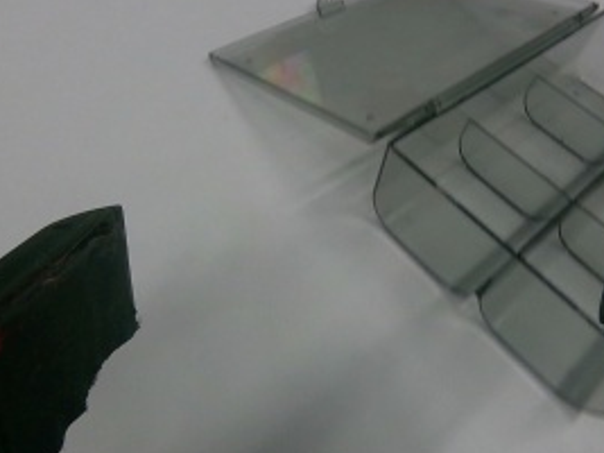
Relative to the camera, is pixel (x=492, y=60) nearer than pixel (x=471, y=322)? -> No
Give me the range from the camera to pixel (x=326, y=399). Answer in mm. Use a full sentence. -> Pixel (x=326, y=399) is at a depth of 177 mm.
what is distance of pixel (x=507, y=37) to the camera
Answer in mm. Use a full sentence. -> Pixel (x=507, y=37) sits 312 mm from the camera.
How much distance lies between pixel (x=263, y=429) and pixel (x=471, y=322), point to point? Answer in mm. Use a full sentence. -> A string stretched from pixel (x=263, y=429) to pixel (x=471, y=322) would measure 92 mm.
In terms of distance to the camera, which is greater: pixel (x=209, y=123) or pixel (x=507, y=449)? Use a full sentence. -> Of pixel (x=209, y=123) and pixel (x=507, y=449), the more remote from the camera is pixel (x=209, y=123).
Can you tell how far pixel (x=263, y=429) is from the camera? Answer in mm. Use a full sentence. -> In camera coordinates, pixel (x=263, y=429) has a depth of 170 mm.
